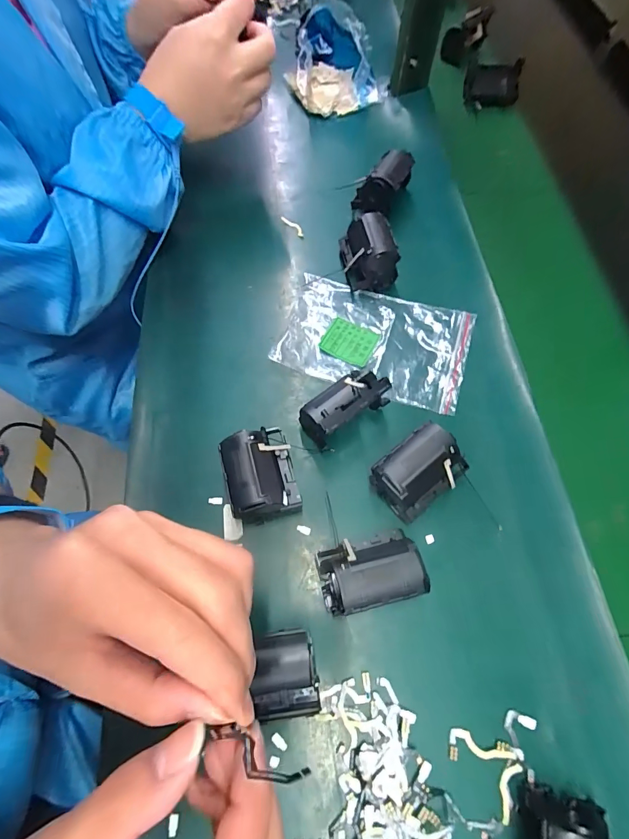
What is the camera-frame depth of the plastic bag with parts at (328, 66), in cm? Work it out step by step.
Edge pixels: (315, 5), (349, 115)
True span across the line of sight ≈ 15.0 cm
Span in the image = sqrt((349 - 315)^2 + (115 - 5)^2) = 115 px
Focal length ≈ 390 px
Distance from the camera = focal length * true span / span in the image = 390 * 15.0 / 115 = 50.9 cm
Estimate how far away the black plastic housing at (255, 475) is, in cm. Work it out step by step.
Edge pixels: (241, 430), (261, 522)
True span across the line of sight ≈ 7.5 cm
Span in the image = sqrt((261 - 241)^2 + (522 - 430)^2) = 94 px
Distance from the camera = focal length * true span / span in the image = 390 * 7.5 / 94 = 31.1 cm
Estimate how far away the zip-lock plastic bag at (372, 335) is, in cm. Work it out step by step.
Edge pixels: (286, 321), (466, 366)
True span across the line of sight ≈ 18.0 cm
Span in the image = sqrt((466 - 286)^2 + (366 - 321)^2) = 186 px
Distance from the camera = focal length * true span / span in the image = 390 * 18.0 / 186 = 37.7 cm
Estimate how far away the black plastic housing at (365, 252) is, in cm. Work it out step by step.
Edge pixels: (369, 212), (369, 292)
True span across the line of sight ≈ 8.1 cm
Span in the image = 292 - 212 = 80 px
Distance from the camera = focal length * true span / span in the image = 390 * 8.1 / 80 = 39.5 cm
